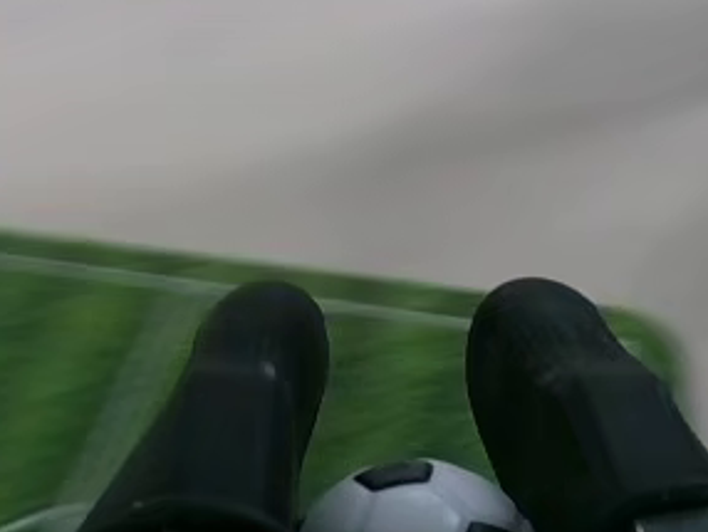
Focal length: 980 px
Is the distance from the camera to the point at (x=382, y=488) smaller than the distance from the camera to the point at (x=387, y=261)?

yes

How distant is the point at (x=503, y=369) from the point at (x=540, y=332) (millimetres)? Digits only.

5

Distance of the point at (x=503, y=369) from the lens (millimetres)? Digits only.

88

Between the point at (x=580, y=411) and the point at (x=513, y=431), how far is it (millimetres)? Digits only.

12

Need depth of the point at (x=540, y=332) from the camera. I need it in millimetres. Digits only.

86

